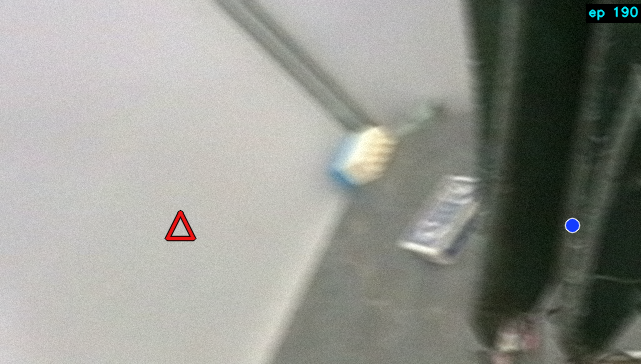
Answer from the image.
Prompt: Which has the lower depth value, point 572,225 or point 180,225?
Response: point 572,225

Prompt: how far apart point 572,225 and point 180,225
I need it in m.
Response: around 0.777 metres

